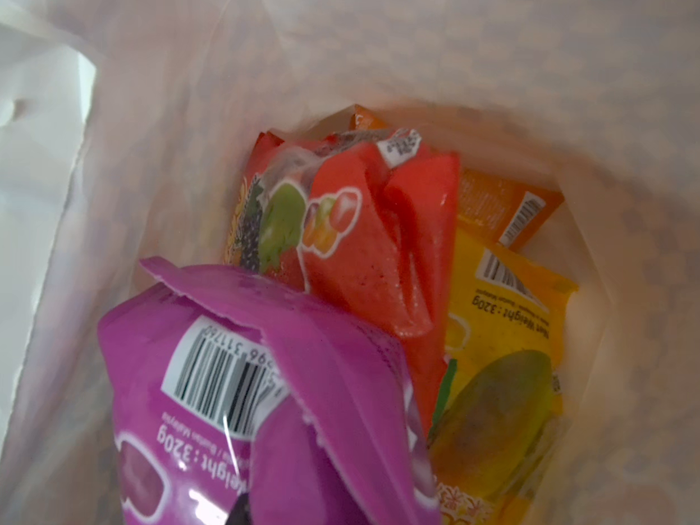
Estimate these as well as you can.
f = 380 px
Input: In the picture, is moving to the yellow-orange snack packet seen at (x=507, y=207) from the centre a move towards or away from the right edge?
Output: towards
Input: Would the purple packet seen at (x=264, y=401) need a longer hook than the yellow-orange snack packet seen at (x=507, y=207) to pull it in to the camera?
Output: no
Input: At a constant speed, which of the yellow-orange snack packet seen at (x=507, y=207) or the purple packet seen at (x=264, y=401) would the camera reach later if heading straight for it?
Output: the yellow-orange snack packet
Input: If the arm picks up the yellow-orange snack packet seen at (x=507, y=207) and sets it down on the purple packet seen at (x=264, y=401), is its sideways motion in the image leftward?
Output: yes
Input: After a quarter turn clockwise, is the yellow packet seen at (x=492, y=436) below or above the purple packet seen at (x=264, y=401)?
Output: below
